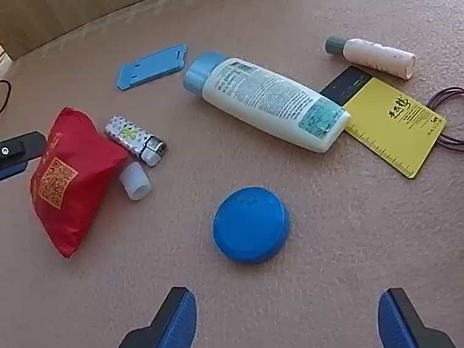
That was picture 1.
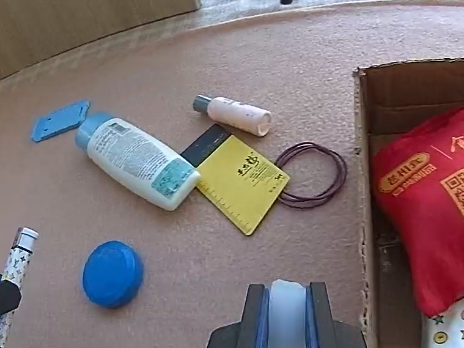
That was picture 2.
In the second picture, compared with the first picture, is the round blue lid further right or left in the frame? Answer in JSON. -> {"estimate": "left"}
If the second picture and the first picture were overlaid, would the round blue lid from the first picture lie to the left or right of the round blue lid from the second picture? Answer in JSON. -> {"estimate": "right"}
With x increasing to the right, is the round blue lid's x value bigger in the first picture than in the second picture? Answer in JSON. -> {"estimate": "yes"}
